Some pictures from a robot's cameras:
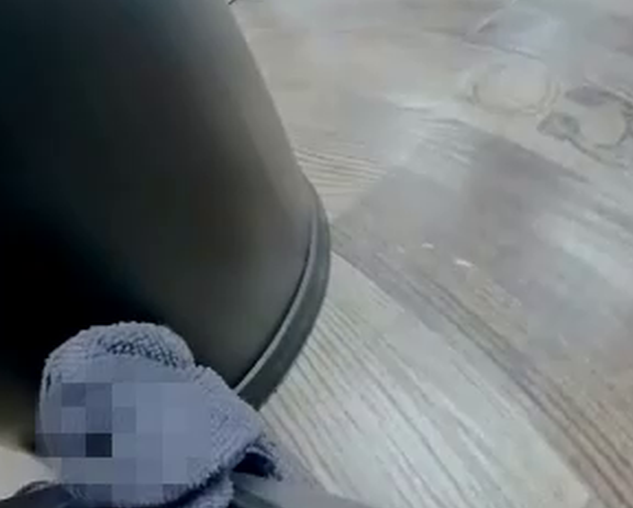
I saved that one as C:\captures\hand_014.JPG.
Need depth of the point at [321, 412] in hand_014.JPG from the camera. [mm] Roughly 109 mm
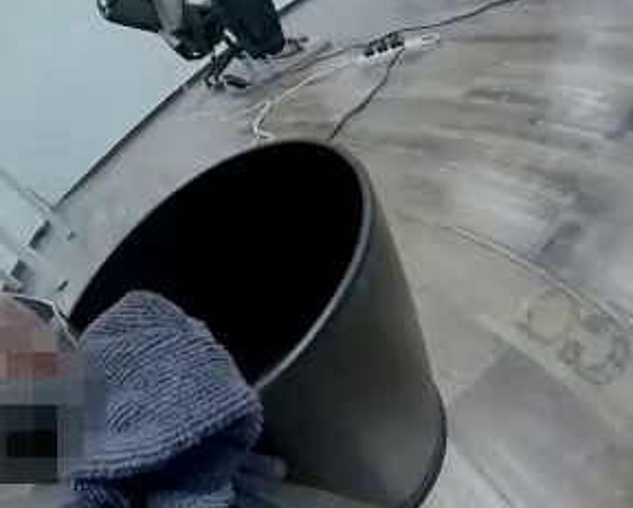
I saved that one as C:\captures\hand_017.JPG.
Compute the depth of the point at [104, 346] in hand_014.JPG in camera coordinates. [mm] Roughly 71 mm
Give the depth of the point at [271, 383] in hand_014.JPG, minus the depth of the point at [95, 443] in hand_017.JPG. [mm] 54 mm
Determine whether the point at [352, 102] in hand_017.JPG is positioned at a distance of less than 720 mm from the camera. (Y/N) N
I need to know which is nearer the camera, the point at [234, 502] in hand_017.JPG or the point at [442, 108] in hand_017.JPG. The point at [234, 502] in hand_017.JPG
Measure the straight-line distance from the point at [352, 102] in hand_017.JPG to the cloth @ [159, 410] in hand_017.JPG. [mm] Roughly 942 mm
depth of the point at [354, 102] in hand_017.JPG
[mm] Roughly 885 mm
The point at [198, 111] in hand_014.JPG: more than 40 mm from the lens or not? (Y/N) Y
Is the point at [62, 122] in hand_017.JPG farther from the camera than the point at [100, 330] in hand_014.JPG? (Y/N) Y
